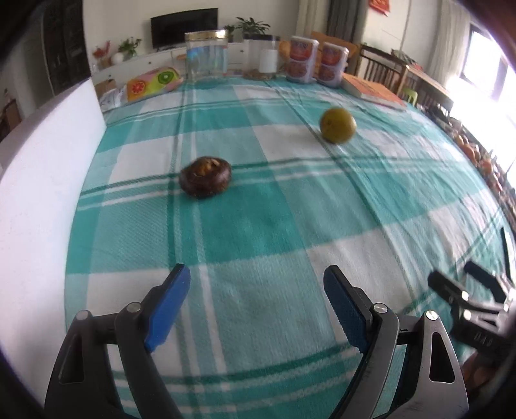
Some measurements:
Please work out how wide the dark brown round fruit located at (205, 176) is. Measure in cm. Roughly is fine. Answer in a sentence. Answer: The width across the dark brown round fruit located at (205, 176) works out to 5 centimeters.
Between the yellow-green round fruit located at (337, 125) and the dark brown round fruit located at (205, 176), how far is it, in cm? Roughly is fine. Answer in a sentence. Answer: The 3D distance between the dark brown round fruit located at (205, 176) and the yellow-green round fruit located at (337, 125) comes to 17 centimeters.
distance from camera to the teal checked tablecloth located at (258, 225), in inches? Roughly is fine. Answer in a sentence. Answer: Measured from the camera, the teal checked tablecloth located at (258, 225) is 6 inches away.
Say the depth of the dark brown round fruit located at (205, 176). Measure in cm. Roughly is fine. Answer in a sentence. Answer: The dark brown round fruit located at (205, 176) has a depth from the camera of 16 centimeters.
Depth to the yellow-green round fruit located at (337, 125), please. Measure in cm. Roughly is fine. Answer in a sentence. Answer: The estimated depth of the yellow-green round fruit located at (337, 125) from the camera is 21 centimeters.
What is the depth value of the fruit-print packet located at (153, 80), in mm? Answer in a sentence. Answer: The fruit-print packet located at (153, 80) sits 297 millimeters from the camera.
